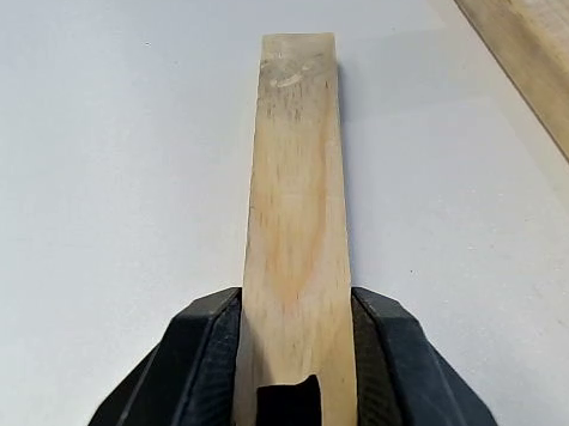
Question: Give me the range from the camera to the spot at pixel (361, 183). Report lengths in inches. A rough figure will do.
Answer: 5

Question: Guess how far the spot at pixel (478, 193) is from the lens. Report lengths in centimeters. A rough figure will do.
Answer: 12

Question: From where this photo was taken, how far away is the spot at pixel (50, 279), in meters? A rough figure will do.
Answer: 0.12

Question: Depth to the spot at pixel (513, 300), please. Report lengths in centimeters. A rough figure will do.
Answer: 10

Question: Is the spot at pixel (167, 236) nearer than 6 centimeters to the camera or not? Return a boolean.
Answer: False

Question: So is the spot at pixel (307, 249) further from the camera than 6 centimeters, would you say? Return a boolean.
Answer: True

